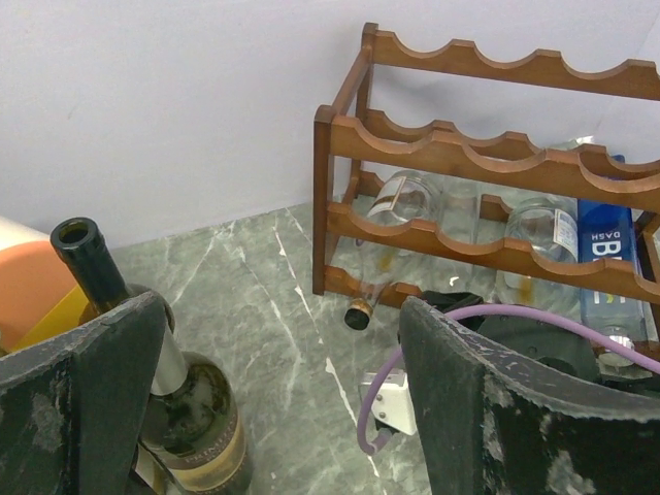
Okay, the spot at pixel (143, 87) versus the spot at pixel (310, 262): which one's closer to the camera?
=> It's the spot at pixel (143, 87).
Okay, the spot at pixel (508, 179) versus the spot at pixel (27, 202): which one's closer to the camera?
=> It's the spot at pixel (508, 179).
Okay, the spot at pixel (277, 347) versus the spot at pixel (98, 358): which one's closer to the camera?
=> It's the spot at pixel (98, 358).
Quick one: depth of the spot at pixel (348, 63)?
=> Roughly 593 mm.
